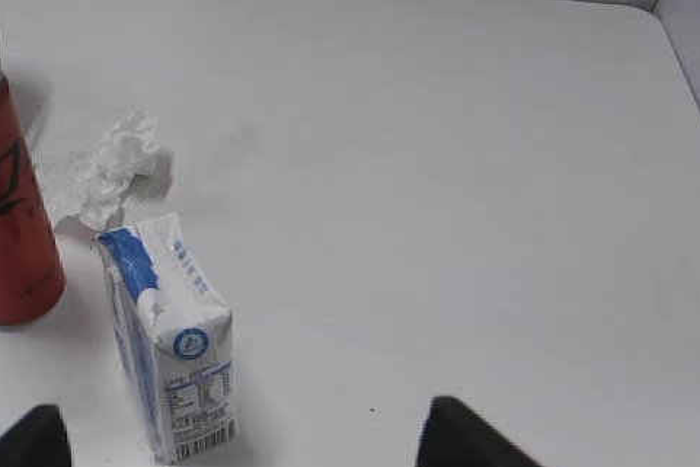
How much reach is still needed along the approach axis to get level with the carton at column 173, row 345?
I'd say 0.145m.
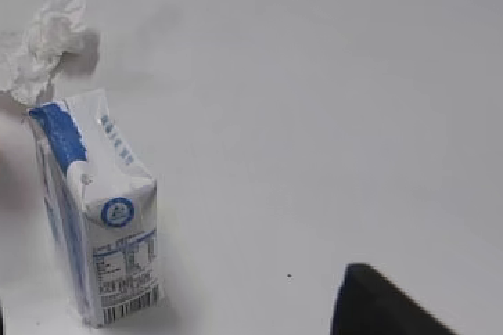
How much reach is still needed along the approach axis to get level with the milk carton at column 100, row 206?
I'd say 0.145m.
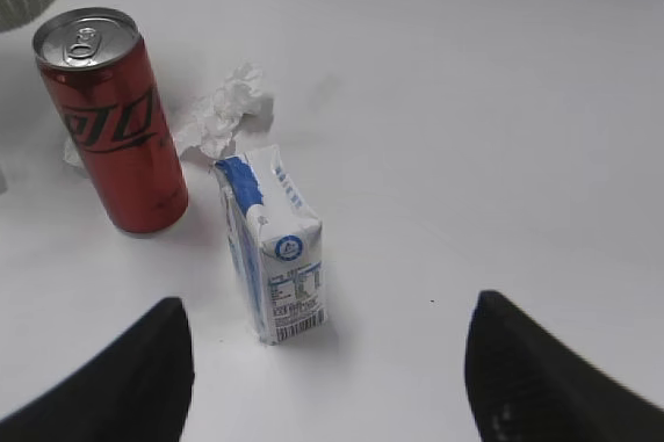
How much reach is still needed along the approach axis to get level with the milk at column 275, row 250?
I'd say 0.146m.
